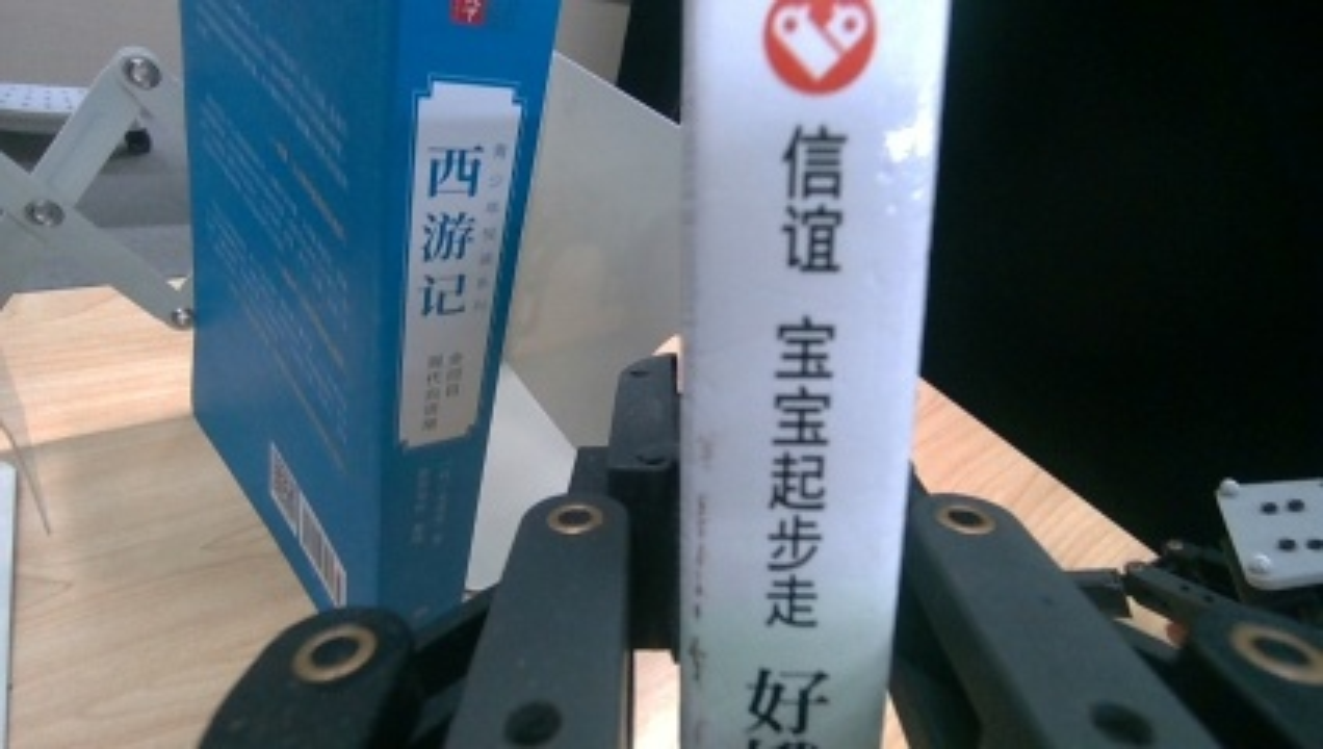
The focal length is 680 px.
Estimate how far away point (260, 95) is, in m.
0.169
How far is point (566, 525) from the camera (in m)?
0.074
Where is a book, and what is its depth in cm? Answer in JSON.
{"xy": [809, 70], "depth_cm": 5.0}
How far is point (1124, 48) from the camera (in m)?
0.665
